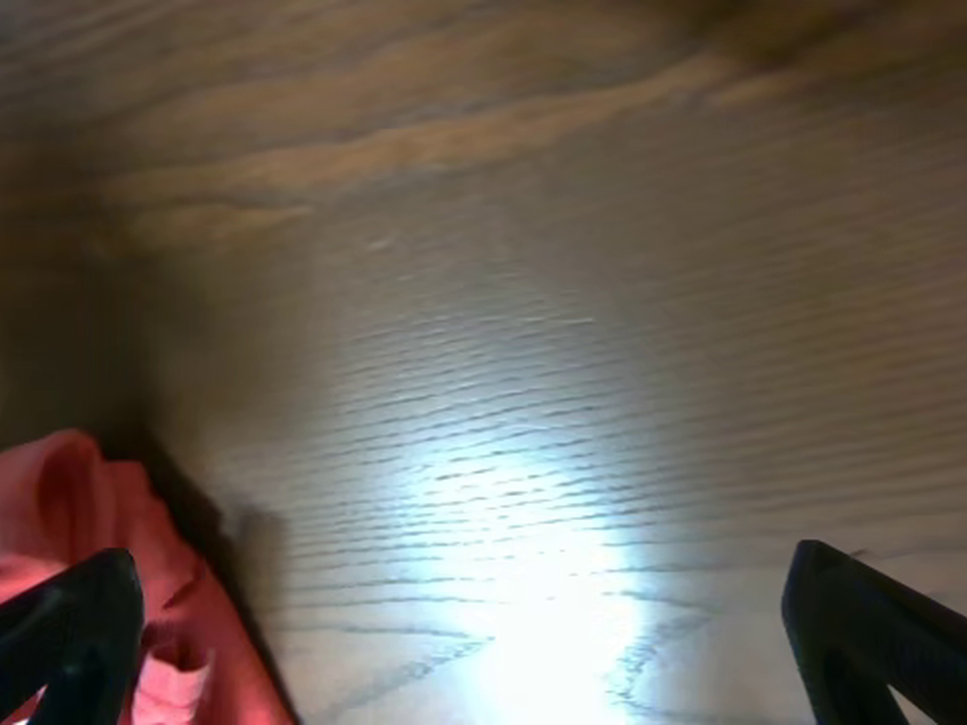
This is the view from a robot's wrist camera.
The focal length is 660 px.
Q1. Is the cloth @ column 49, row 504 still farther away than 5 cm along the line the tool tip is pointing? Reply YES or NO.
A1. YES.

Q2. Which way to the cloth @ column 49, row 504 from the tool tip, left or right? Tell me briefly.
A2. The cloth @ column 49, row 504? left.

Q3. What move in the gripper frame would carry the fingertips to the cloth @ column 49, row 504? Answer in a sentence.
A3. Shift 14.3 cm to the left, 6.9 cm down and 11.2 cm forward.

